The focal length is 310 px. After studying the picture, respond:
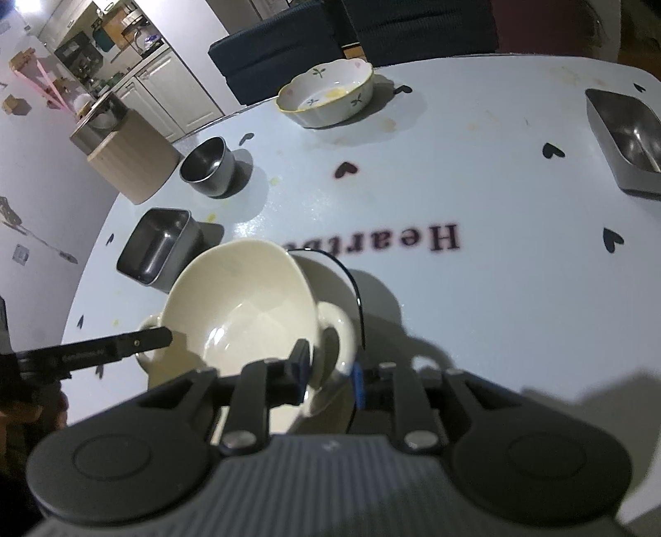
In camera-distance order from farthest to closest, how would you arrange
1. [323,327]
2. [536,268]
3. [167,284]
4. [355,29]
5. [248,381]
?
1. [355,29]
2. [167,284]
3. [536,268]
4. [323,327]
5. [248,381]

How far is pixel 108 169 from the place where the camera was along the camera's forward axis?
40.7 centimetres

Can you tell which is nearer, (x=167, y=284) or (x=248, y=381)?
(x=248, y=381)

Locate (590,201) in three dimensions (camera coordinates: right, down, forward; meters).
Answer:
(0.240, -0.076, 0.202)

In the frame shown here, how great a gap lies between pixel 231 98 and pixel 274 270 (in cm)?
220.8

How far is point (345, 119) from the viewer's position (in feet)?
1.18

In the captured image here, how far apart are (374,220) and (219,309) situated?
0.520 feet

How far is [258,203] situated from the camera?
355 millimetres

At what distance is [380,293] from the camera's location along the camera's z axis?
0.814 feet

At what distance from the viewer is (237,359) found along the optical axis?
209 millimetres

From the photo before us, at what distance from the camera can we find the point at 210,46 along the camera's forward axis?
25.70 inches

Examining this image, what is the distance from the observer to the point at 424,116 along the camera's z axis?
1.050ft

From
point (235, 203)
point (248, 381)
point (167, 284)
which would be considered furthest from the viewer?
point (235, 203)

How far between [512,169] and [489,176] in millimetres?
28

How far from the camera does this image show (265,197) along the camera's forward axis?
355mm

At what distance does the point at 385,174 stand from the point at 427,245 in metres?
0.10

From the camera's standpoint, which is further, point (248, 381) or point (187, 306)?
point (187, 306)

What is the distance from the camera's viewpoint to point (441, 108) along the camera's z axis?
318 mm

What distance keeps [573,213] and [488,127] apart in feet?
0.46

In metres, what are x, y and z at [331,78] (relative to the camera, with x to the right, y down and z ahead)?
(0.000, -0.316, 0.400)

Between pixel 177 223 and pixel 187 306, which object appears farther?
pixel 177 223

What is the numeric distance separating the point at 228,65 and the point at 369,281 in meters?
0.86

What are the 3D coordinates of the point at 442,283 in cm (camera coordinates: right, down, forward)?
(8.7, 0.0, 23.2)
